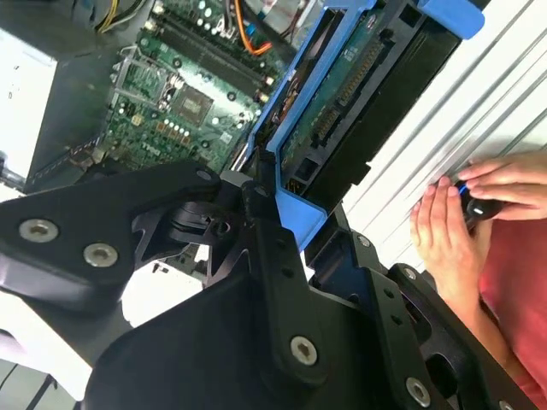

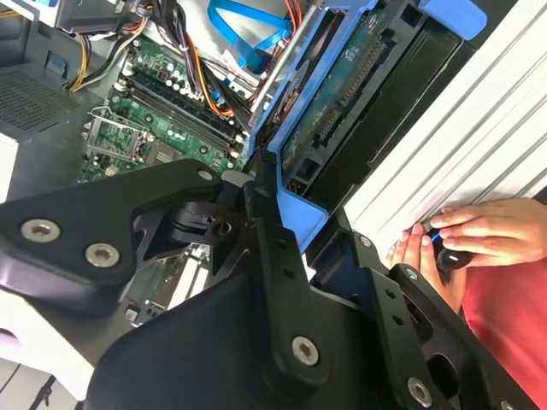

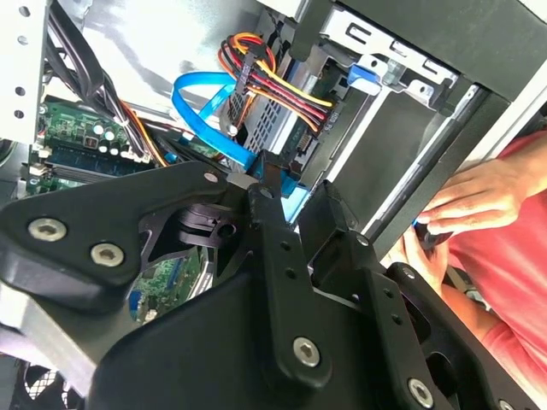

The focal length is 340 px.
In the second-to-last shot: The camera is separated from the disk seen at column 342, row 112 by 117 mm.
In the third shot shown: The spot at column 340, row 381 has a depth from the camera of 68 mm.
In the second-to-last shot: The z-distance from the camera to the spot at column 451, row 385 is 91 mm.
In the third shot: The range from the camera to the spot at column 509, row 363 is 611 mm.
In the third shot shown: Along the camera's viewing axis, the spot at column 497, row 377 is 85 mm out.
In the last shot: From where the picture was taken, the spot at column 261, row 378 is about 63 mm away.
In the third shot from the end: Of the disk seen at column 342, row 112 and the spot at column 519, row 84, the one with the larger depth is the spot at column 519, row 84.
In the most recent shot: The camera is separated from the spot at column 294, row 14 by 135 mm.
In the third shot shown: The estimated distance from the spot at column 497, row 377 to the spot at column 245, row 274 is 69 mm.
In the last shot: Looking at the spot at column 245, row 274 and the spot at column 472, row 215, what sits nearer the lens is the spot at column 245, row 274.
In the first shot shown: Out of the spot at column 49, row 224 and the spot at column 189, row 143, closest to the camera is the spot at column 49, row 224.
